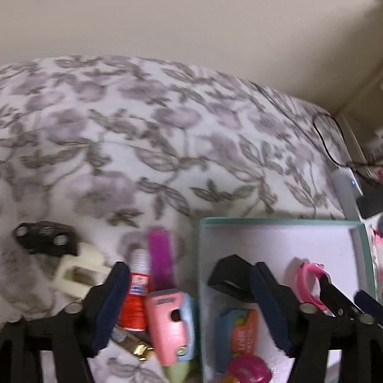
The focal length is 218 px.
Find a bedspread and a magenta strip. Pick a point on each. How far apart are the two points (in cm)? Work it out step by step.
Bedspread: pixel (84, 143), depth ≈ 23.0 cm
Magenta strip: pixel (160, 253), depth ≈ 20.5 cm
Gap across the image ≈ 15.5 cm
Depth gap = 23.0 - 20.5 = 2.5 cm
Distance = sqrt(gap across the image^2 + depth gap^2) = sqrt(15.5^2 + 2.5^2) = 15.7 cm
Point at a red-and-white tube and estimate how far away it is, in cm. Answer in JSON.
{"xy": [135, 297], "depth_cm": 17.4}
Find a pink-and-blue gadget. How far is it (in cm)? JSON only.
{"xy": [174, 324], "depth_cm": 16.5}
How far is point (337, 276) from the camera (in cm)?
25.6
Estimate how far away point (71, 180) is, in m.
0.215
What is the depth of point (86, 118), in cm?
24.9
